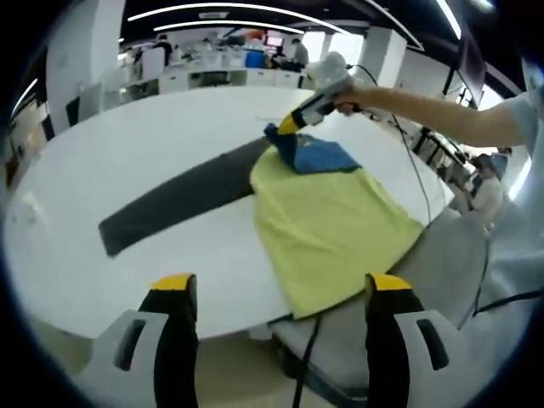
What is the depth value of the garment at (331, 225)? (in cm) Approx. 31.5 cm.
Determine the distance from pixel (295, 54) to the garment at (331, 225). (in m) Approx. 4.990 m.
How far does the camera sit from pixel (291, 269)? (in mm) Approx. 244 mm.
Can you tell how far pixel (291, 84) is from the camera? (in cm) Approx. 225.8 cm.
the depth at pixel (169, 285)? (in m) Approx. 0.084 m.
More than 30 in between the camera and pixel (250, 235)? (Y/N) N.
